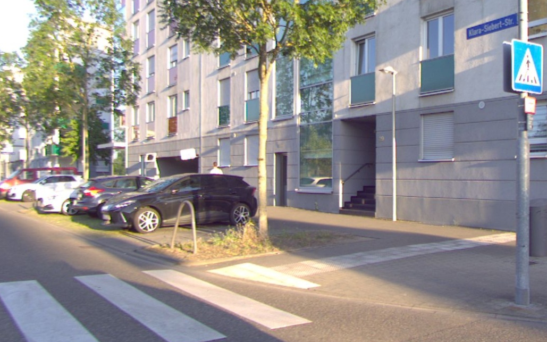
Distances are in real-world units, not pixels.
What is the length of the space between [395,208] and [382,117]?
292 centimetres

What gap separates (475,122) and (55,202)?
15241 millimetres

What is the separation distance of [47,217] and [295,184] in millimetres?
8960

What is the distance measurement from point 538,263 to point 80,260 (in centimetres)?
788

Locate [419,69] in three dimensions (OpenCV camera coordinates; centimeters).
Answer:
(438, -292, 1543)

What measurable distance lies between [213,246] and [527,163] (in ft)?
25.4

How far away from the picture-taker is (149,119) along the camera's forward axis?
35.6 metres

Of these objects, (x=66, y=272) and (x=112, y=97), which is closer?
(x=66, y=272)

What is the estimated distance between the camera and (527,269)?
26.0ft

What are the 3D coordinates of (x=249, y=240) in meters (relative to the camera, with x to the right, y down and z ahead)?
(-0.46, 1.35, 10.74)

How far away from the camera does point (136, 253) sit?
10.6 metres

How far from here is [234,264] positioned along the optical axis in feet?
30.0

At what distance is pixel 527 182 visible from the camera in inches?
487

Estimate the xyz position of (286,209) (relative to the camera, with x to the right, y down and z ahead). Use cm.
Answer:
(55, 140, 2001)

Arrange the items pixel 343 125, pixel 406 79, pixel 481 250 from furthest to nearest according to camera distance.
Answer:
1. pixel 343 125
2. pixel 406 79
3. pixel 481 250

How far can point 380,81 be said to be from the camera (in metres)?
16.8

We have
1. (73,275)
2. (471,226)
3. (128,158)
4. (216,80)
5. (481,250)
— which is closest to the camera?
(73,275)

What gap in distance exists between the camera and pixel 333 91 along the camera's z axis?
61.8 feet

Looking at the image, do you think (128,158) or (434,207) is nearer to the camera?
(434,207)

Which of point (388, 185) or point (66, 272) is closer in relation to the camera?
point (66, 272)

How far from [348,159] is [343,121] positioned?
136 centimetres

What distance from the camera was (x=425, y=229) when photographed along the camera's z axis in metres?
13.0

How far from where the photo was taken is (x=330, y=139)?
21660mm
